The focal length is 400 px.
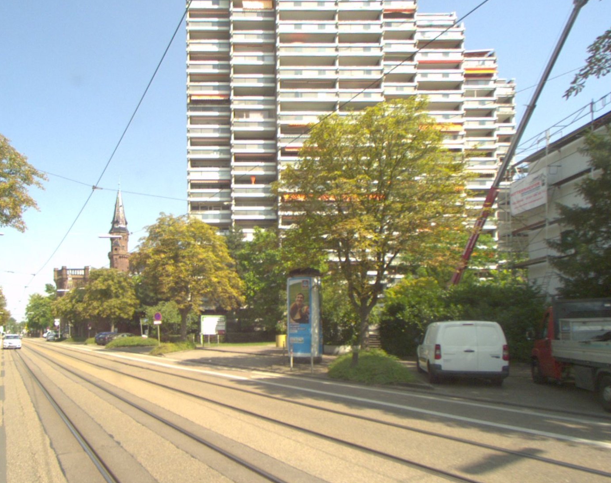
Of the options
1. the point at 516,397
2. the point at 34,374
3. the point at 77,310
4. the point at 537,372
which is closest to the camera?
the point at 516,397

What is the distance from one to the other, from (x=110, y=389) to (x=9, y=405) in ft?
9.25

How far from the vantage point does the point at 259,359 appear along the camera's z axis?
2028 centimetres

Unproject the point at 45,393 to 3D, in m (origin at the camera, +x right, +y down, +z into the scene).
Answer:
(-6.95, 3.91, 9.13)

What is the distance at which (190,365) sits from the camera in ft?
61.5

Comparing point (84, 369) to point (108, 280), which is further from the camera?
point (108, 280)

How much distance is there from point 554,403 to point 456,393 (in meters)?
1.87

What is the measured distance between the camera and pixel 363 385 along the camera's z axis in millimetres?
11675

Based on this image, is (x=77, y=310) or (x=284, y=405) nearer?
(x=284, y=405)

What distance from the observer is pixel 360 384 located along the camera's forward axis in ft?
39.0

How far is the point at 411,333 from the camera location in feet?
64.6

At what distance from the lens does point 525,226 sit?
91.3 ft

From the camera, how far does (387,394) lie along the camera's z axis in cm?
1004

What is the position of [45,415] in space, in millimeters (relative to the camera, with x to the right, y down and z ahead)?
(-5079, 3308, 6599)

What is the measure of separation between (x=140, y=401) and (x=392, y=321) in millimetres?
14679

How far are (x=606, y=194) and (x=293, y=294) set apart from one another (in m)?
10.7

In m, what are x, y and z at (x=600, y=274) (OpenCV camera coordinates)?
(8.43, 1.22, 14.36)

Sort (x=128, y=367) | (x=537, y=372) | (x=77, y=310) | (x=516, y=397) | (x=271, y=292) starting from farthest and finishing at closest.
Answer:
1. (x=77, y=310)
2. (x=271, y=292)
3. (x=128, y=367)
4. (x=537, y=372)
5. (x=516, y=397)

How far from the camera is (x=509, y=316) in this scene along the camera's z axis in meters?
17.2

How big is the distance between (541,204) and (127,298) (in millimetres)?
44300

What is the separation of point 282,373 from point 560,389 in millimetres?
7780

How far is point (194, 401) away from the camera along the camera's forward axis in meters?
8.03

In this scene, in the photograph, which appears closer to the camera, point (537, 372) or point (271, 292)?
point (537, 372)
